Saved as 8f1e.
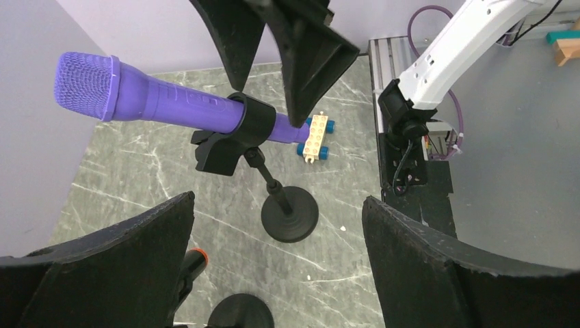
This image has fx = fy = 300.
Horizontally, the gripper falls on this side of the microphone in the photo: right
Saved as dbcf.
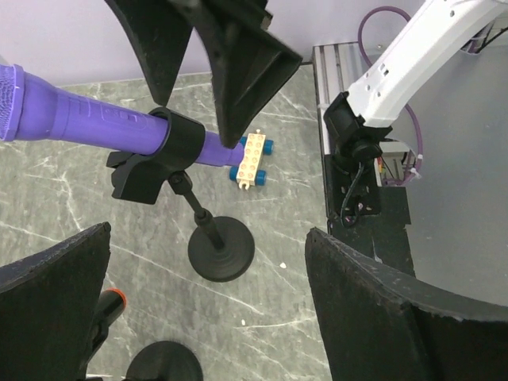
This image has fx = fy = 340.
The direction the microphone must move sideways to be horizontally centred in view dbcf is right.
